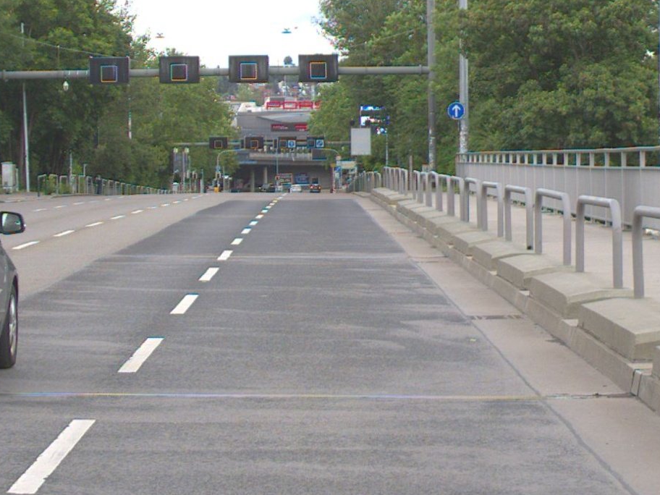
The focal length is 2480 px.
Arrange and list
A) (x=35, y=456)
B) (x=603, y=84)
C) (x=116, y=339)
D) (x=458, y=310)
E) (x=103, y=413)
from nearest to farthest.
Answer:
(x=35, y=456)
(x=103, y=413)
(x=116, y=339)
(x=458, y=310)
(x=603, y=84)

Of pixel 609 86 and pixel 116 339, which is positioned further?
pixel 609 86

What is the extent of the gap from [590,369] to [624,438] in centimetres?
403

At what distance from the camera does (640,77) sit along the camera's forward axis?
3055 inches

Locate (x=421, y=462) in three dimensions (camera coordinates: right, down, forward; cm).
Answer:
(44, 104, 1210)

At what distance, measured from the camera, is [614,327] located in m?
17.9

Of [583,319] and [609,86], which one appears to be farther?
[609,86]

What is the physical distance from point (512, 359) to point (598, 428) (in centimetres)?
443

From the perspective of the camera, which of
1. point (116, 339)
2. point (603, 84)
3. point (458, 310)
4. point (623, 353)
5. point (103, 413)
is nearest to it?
point (103, 413)

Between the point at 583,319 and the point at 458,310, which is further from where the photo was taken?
the point at 458,310

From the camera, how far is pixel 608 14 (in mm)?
77740

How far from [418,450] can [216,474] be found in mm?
1424

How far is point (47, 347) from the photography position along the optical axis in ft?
62.3

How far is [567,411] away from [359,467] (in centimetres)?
282

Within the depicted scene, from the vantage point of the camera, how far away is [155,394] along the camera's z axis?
1531 cm

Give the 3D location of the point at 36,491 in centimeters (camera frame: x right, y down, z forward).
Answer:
(-128, 106, 1088)

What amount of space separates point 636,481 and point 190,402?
400cm

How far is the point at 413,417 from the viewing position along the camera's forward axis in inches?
553

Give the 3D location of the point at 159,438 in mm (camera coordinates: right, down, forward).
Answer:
(-884, 987, 12900)

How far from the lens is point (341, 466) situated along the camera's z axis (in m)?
11.9

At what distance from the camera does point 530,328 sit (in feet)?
69.1

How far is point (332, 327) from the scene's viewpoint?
21.0 meters

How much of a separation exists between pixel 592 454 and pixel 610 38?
6802cm
